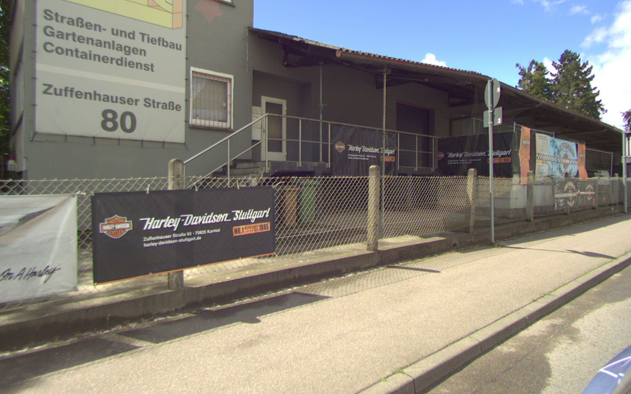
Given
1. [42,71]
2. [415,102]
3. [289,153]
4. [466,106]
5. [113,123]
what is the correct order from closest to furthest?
[42,71]
[113,123]
[289,153]
[415,102]
[466,106]

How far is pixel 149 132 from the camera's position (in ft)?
28.4

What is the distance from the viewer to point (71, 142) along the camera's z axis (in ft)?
25.1

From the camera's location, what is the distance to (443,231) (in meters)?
8.32

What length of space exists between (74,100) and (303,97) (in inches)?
257

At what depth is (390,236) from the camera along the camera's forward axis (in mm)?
7638

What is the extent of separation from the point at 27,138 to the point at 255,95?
5.72 metres

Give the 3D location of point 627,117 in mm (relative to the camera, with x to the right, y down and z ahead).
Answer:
(55257, -13599, 69871)

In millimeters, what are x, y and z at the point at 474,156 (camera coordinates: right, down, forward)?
(5127, -1270, 12652)

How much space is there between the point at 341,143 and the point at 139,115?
5.09 m

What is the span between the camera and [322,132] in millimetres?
12150

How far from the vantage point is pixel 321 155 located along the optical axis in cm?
1220

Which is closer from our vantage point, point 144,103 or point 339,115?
point 144,103

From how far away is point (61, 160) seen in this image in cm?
754

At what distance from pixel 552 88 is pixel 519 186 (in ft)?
214

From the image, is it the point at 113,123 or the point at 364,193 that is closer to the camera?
the point at 113,123

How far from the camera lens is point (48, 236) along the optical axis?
10.3 ft

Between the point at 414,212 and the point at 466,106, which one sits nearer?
the point at 414,212

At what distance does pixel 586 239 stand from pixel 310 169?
644 centimetres

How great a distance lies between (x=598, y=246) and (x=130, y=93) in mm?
10307

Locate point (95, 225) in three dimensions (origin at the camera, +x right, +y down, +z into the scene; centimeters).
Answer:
(-194, 24, 335)

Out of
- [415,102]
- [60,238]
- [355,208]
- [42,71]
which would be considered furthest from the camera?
[415,102]

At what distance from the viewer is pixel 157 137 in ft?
28.8
